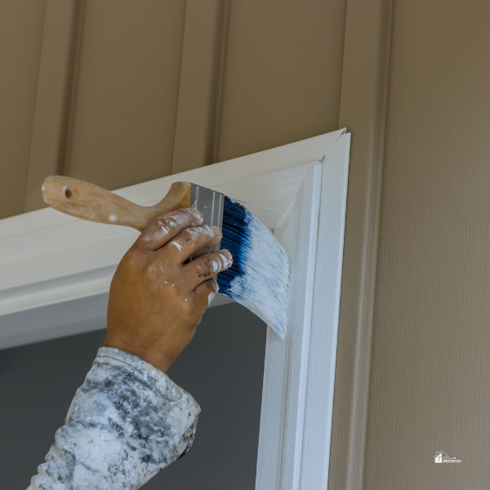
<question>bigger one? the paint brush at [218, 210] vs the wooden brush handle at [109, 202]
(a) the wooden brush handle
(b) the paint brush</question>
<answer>(b)</answer>
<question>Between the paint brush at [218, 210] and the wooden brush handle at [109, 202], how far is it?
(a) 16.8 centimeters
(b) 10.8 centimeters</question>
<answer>(b)</answer>
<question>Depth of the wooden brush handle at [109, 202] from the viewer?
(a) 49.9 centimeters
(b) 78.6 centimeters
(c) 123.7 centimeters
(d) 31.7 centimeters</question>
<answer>(b)</answer>
